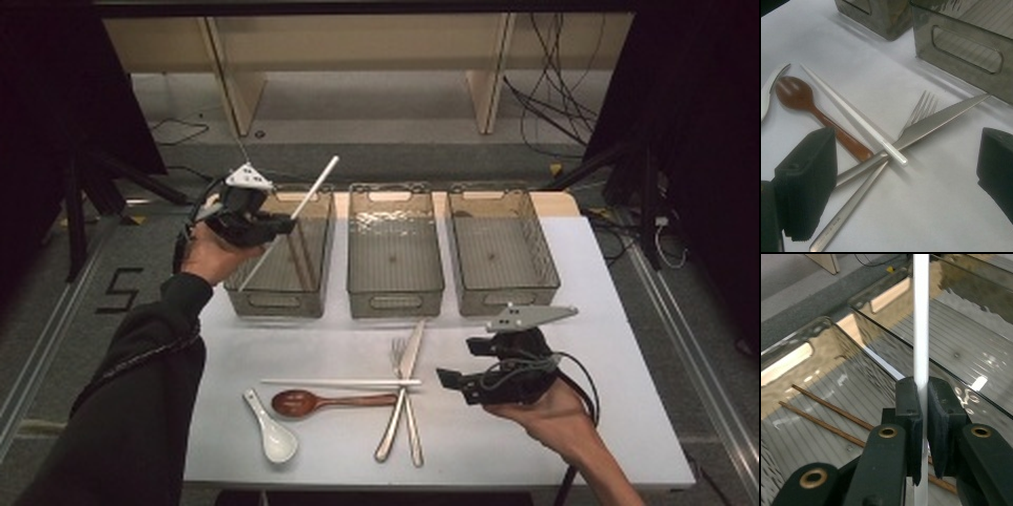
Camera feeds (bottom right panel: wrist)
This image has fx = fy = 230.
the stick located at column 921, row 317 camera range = 8.6 cm.
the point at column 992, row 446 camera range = 5.9 cm.
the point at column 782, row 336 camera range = 134.4 cm.
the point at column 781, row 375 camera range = 30.4 cm.
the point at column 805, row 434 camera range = 28.4 cm.
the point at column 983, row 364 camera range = 30.7 cm.
